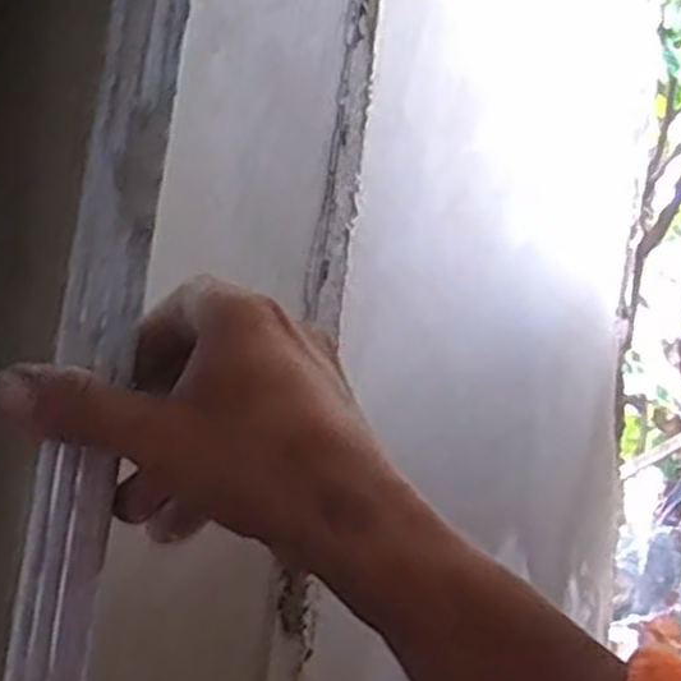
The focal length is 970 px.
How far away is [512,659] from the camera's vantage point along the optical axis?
29.8 cm

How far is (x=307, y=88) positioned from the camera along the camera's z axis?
1.683ft

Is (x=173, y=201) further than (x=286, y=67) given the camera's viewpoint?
No

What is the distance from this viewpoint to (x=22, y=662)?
346mm

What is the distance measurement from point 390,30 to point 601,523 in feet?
2.17

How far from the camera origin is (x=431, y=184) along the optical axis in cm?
74.1

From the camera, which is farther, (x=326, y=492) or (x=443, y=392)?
(x=443, y=392)

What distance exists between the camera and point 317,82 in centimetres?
51.9

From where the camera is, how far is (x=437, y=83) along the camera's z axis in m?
0.72

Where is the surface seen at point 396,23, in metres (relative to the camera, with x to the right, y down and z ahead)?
(0.039, -0.221, 0.678)

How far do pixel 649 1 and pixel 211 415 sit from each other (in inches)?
43.52

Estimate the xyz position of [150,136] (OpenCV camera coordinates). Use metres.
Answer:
(-0.071, -0.077, 0.367)

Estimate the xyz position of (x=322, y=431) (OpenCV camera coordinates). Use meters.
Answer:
(-0.006, 0.029, 0.311)

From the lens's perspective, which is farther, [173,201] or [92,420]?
[173,201]

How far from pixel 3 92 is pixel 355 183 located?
0.29 meters

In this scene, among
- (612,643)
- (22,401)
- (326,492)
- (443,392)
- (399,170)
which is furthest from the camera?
(612,643)

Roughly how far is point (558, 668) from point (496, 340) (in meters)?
0.58

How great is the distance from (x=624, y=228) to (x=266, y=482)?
1.03m

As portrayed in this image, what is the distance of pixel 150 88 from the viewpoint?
0.37 metres

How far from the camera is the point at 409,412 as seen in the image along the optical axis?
745 millimetres

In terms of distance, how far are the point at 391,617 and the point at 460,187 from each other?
522mm

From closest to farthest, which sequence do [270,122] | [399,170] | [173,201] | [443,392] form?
[173,201] → [270,122] → [399,170] → [443,392]

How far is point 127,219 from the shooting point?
0.36 metres
